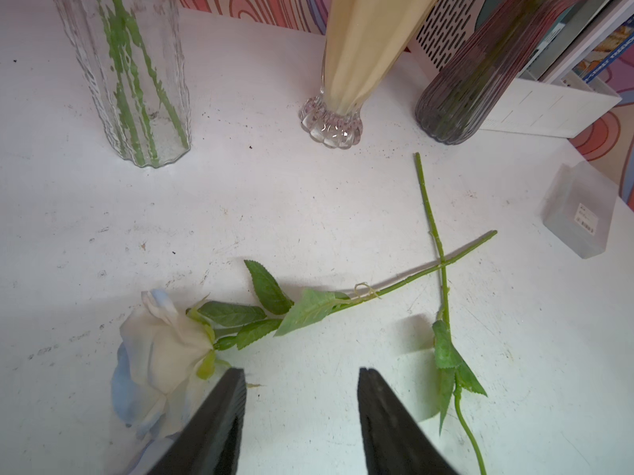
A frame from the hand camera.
Find the counter and give the pixel.
(288,206)
What distance separates the purple vase from the camera?
Depth: 39.9 centimetres.
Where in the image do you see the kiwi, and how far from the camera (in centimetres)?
I don't see any kiwi in this image.
